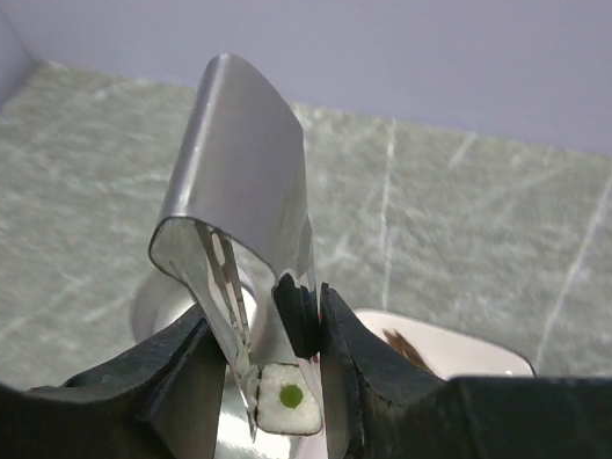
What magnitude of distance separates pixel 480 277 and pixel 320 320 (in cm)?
32.7

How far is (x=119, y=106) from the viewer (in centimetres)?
60.7

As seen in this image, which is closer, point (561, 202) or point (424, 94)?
point (561, 202)

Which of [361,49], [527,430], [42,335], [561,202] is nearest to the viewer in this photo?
[527,430]

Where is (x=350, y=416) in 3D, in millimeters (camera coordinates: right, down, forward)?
(7, 31, 74)

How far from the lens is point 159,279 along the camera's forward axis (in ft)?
1.327

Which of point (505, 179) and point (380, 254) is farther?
point (505, 179)

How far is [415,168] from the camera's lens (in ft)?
1.653

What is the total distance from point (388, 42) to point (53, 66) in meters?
0.506

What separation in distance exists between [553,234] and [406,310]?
16.5cm

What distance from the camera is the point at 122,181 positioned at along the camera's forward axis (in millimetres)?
531

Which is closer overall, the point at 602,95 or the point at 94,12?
the point at 602,95

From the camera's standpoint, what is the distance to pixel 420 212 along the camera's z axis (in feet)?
1.547

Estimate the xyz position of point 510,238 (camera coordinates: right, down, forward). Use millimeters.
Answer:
(198, 9, 446)

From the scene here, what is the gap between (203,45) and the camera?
567 mm

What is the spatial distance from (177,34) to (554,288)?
507mm

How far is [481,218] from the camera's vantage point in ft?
1.515

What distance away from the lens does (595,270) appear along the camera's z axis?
16.57 inches

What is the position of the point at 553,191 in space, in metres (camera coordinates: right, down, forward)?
(0.252, -0.038, 0.472)

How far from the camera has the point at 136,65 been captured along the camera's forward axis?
631mm

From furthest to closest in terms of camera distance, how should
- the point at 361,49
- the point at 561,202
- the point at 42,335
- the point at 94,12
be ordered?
1. the point at 94,12
2. the point at 361,49
3. the point at 561,202
4. the point at 42,335

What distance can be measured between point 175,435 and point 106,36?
65.5 cm

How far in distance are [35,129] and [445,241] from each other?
540mm
